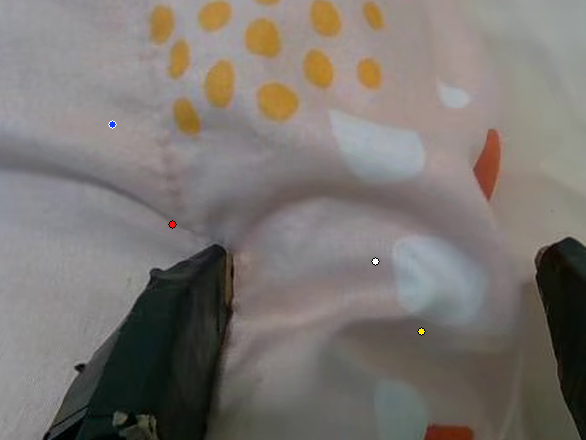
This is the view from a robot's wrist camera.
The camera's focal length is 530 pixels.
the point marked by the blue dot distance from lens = 94 millimetres.
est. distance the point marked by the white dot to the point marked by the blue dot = 52 millimetres.
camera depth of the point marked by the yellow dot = 89 millimetres.
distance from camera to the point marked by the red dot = 102 millimetres.
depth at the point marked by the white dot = 89 millimetres.
